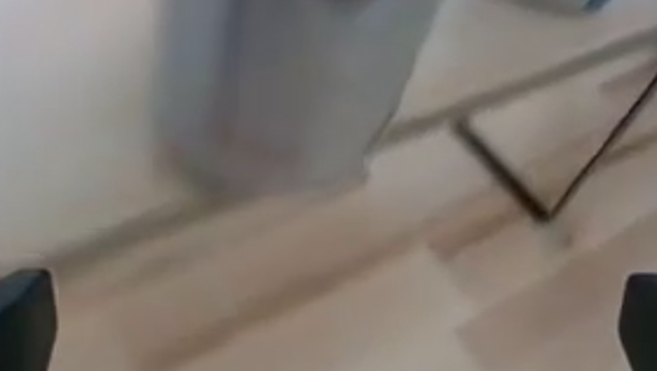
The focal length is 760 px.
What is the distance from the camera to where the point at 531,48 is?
0.259 m

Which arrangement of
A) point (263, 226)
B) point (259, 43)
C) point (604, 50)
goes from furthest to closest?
point (263, 226)
point (604, 50)
point (259, 43)

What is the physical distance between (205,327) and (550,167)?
22.1 cm

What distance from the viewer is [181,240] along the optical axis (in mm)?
353

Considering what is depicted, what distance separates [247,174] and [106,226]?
0.119 feet

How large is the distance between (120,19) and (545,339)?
252 mm

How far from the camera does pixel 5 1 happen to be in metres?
0.215

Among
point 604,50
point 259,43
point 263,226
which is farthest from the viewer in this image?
point 263,226

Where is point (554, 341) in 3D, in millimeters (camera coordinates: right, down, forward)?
(106, 74, 370)

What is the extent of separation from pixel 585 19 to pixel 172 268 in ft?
0.657

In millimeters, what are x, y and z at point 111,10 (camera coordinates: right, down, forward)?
(-66, -53, 224)

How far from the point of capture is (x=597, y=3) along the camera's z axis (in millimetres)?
277

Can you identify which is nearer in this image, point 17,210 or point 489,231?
point 17,210

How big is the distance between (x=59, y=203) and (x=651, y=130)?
39.8cm

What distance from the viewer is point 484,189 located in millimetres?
418

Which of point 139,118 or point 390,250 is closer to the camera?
point 139,118

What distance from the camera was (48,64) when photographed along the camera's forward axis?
0.205m

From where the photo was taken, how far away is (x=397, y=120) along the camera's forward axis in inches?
8.91

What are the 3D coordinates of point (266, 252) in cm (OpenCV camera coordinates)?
(-3.0, 3.2, 36.1)

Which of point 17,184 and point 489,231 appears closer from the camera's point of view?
point 17,184

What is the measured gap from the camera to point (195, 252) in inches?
13.82

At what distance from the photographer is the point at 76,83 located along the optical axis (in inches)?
8.00
